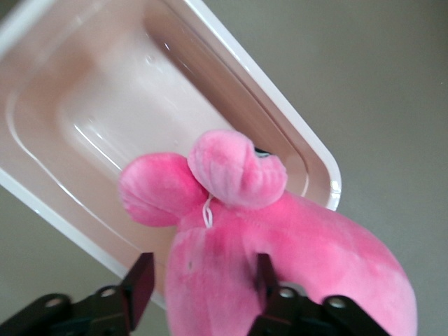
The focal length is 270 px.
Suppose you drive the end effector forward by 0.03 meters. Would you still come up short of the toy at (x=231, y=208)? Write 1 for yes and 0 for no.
0
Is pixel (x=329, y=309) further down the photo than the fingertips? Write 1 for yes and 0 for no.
1
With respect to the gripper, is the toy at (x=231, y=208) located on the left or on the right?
right
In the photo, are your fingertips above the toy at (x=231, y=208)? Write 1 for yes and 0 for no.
0
